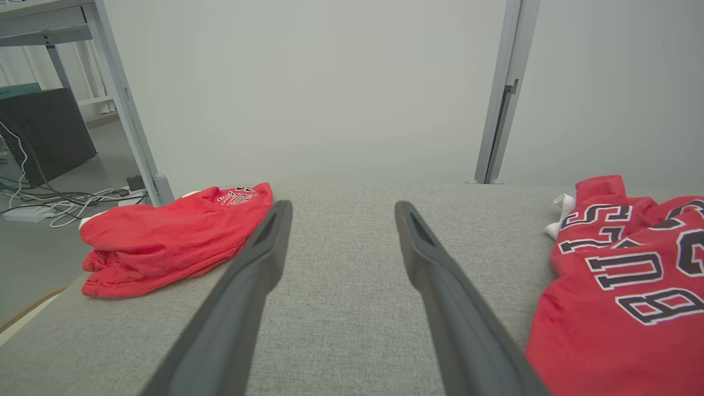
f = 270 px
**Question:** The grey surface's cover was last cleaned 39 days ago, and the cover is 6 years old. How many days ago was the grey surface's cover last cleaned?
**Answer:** It was last cleaned 39 days ago.

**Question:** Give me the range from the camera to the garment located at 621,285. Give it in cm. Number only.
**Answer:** 21.0

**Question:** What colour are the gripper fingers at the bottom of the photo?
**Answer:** The gripper fingers are grey.

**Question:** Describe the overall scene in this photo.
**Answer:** Two gripper fingers reach out over a grey, fabric-like surface with a crumpled piece of clothing on each side. Pale panels stand behind the surface. On the far left, a dark box and tangled cables can be seen beyond it.

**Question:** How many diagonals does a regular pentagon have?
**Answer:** A regular pentagon has five diagonals.

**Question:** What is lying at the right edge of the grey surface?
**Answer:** It is a crumpled red garment with large printed letters.

